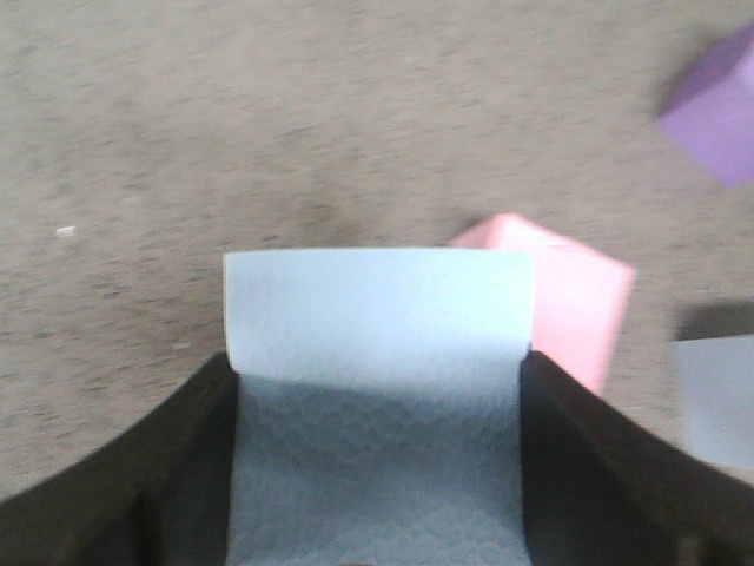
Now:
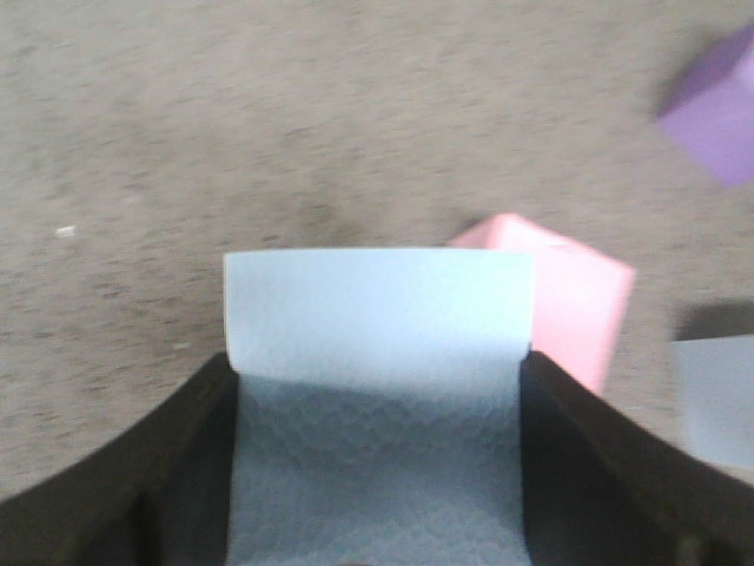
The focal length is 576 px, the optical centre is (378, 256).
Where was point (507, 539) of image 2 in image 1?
moved
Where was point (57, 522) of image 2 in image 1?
on the gripper
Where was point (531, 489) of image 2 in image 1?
on the gripper
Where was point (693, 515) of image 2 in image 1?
on the gripper
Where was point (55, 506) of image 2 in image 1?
on the gripper
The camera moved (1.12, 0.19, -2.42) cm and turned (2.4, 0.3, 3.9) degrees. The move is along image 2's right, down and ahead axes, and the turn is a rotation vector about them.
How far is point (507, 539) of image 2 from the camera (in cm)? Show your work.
In image 1: it moved, so can't triangulate
Depth: about 10.1 cm
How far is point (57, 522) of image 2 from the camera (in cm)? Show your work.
In image 1: it moves with the camera, so can't triangulate
Depth: about 6.1 cm
